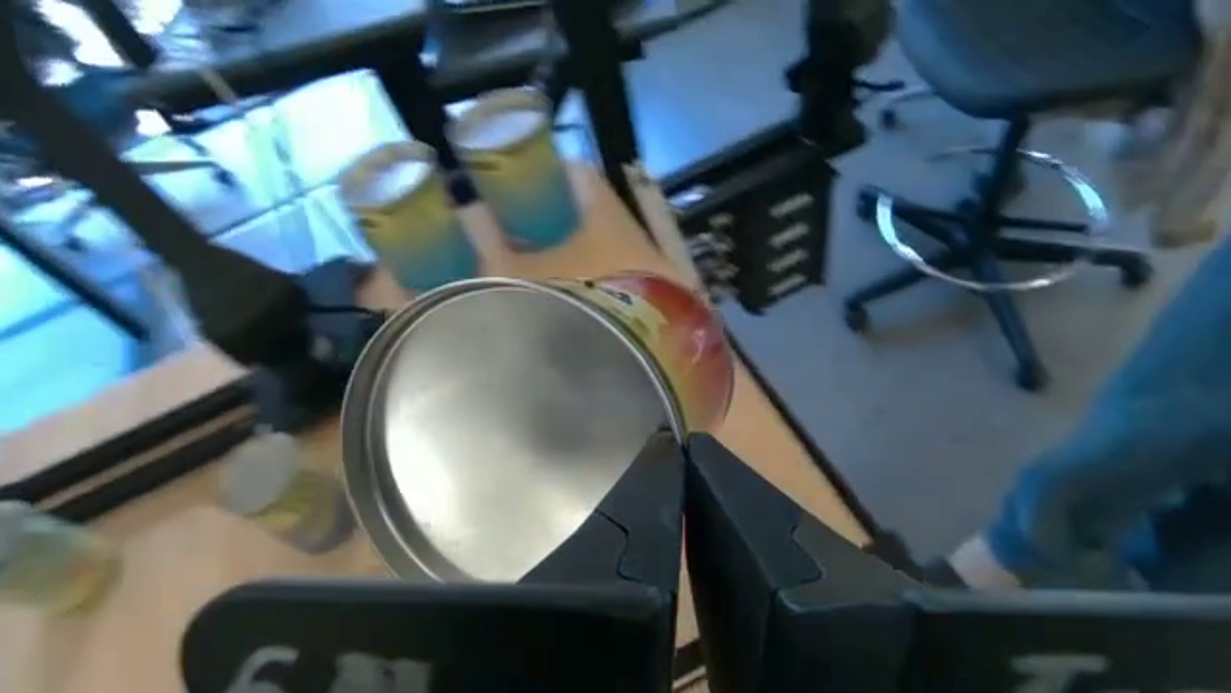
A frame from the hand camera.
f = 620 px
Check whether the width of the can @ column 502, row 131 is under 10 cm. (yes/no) yes
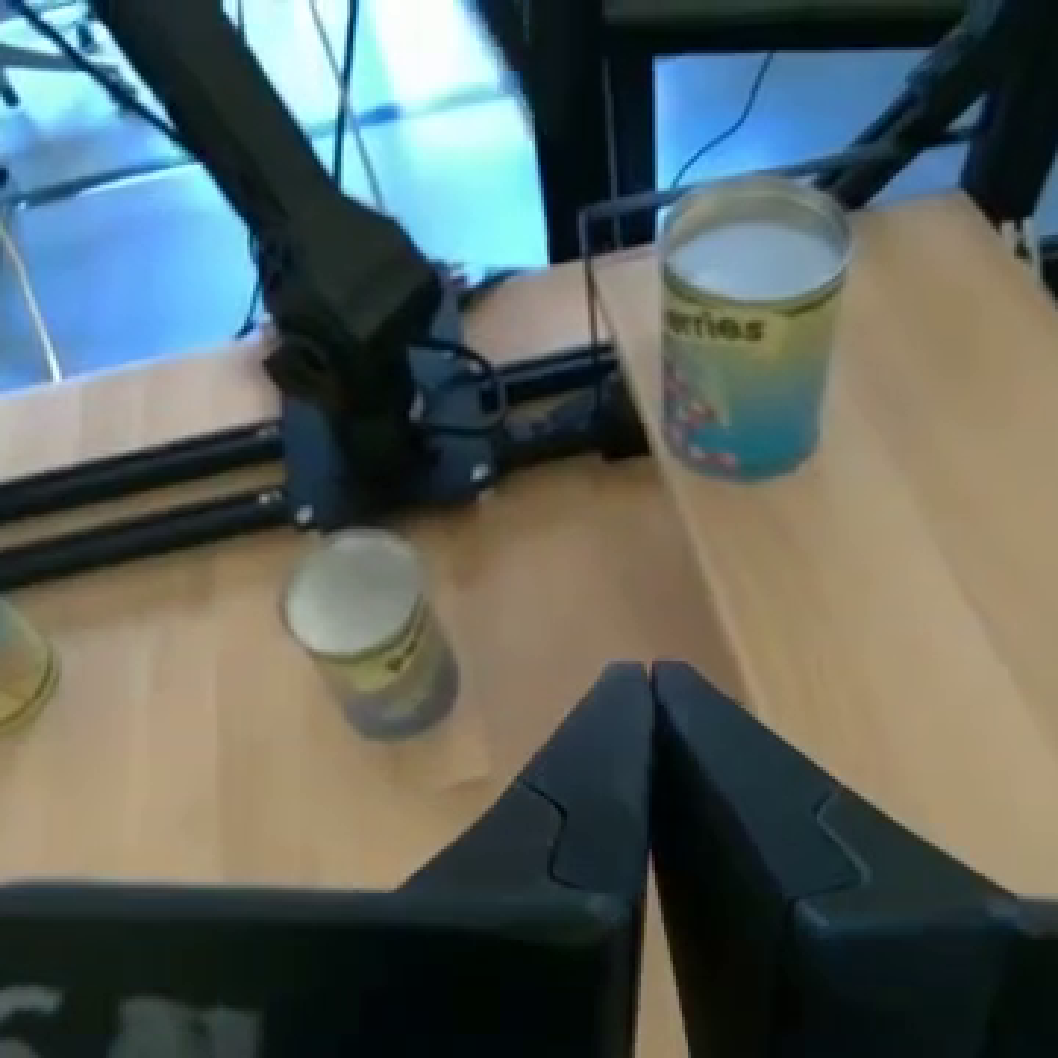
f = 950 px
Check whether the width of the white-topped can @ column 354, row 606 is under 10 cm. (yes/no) yes
